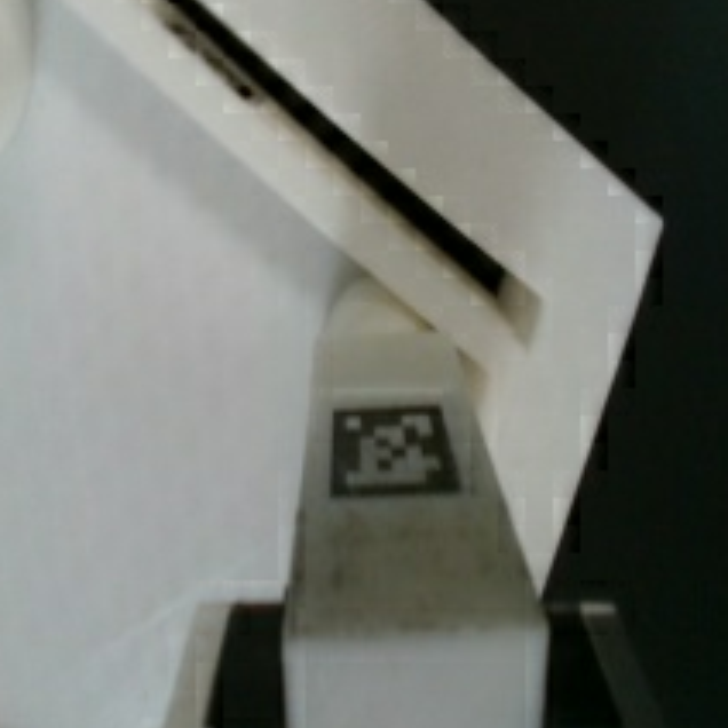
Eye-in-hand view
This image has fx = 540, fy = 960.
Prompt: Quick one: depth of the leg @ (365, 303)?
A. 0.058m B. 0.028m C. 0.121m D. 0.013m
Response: C

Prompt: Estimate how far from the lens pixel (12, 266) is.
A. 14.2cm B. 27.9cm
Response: A

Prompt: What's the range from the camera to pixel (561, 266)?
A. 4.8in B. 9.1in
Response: A

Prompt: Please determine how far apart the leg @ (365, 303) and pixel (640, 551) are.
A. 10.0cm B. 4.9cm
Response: A

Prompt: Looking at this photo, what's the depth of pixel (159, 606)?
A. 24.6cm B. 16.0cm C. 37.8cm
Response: B

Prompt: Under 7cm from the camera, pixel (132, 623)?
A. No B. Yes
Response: A

